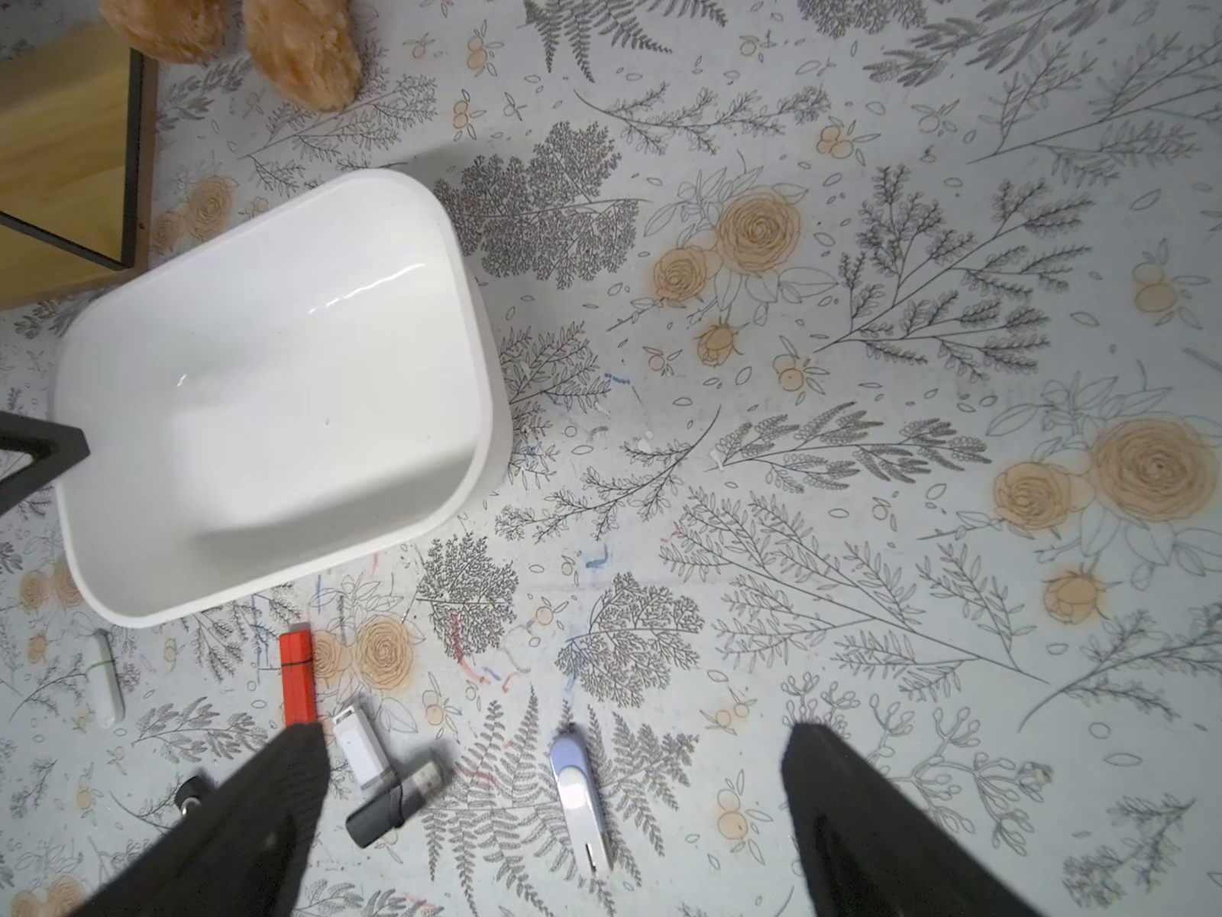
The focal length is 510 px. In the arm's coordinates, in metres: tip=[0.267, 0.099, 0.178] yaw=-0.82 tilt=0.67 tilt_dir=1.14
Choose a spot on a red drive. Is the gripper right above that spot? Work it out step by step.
Red drive: at (299, 698)
Where the gripper would land: (654, 620)
Offset right in the picture ≈ -0.203 m
Offset up in the picture ≈ -0.049 m
Picture right, in the arm's axes = (cos(yaw), sin(yaw)) = (cos(-0.82), sin(-0.82)) = (0.682, -0.731)
Picture up, in the arm's axes = (-sin(yaw), cos(yaw)) = (0.731, 0.682)
Move = offset right * picture right + offset up * picture up = -0.203 * (0.682, -0.731) + (-0.049) * (0.731, 0.682) = (-0.174, 0.115) m
Target = tip + move = (0.267, 0.099) + (-0.174, 0.115) = (0.093, 0.214) m
Distance to move = sqrt((-0.174)^2 + 0.115^2) = 0.209 m
Lined up (within 0.02 m)? 0.209 >= 0.02, so no
